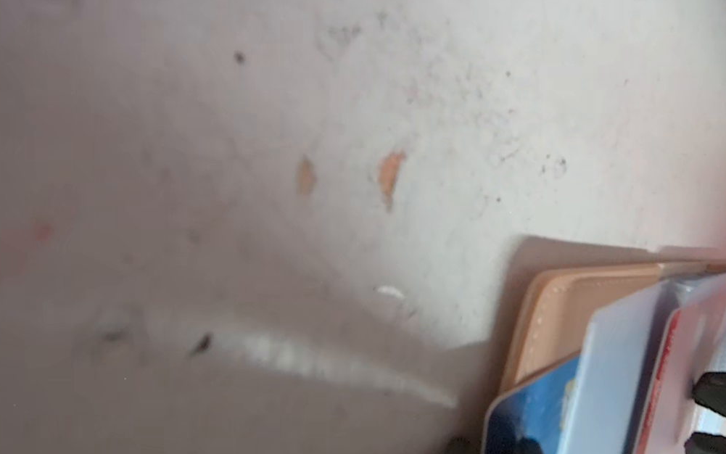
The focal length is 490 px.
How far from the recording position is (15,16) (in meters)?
0.048

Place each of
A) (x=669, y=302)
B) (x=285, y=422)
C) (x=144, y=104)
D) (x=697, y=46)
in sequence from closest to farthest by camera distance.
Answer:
1. (x=144, y=104)
2. (x=285, y=422)
3. (x=697, y=46)
4. (x=669, y=302)

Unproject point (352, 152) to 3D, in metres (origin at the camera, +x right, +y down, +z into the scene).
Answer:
(-0.001, -0.009, 0.066)

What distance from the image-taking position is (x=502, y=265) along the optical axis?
0.286 feet

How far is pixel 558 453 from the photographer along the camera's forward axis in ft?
0.338

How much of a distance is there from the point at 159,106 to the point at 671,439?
0.166 metres

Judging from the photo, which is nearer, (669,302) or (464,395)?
(464,395)

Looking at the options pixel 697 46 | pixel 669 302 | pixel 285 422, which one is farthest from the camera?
pixel 669 302

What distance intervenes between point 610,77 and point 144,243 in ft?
0.261

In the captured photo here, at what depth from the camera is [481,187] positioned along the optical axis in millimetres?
78

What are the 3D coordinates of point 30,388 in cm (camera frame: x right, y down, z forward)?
(-3.0, 1.4, 5.8)

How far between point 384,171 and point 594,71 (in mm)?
47

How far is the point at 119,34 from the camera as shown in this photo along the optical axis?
0.168 ft

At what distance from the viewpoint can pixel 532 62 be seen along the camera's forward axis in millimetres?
74

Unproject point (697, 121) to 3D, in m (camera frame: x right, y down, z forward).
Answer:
(0.087, -0.026, 0.109)

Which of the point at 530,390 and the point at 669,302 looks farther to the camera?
the point at 669,302

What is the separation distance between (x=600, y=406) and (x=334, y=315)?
0.251ft

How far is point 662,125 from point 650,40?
0.021 metres

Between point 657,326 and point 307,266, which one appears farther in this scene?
point 657,326

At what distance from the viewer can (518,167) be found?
3.18 inches

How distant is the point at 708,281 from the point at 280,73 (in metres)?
0.138

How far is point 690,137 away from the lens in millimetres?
110

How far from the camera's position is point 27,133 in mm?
51
